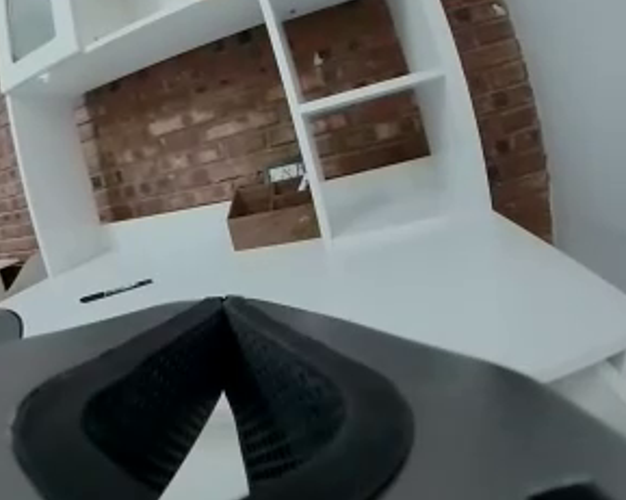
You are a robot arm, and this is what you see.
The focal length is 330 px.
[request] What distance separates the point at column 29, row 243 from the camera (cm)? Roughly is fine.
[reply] 106cm
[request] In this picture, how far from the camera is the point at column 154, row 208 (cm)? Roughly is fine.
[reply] 95cm
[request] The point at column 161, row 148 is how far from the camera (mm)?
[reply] 877mm
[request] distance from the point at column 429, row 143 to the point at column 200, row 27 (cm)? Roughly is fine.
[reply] 60cm
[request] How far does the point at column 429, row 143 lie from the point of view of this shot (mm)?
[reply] 742mm
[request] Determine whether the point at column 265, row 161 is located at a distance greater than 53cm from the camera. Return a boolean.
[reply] True
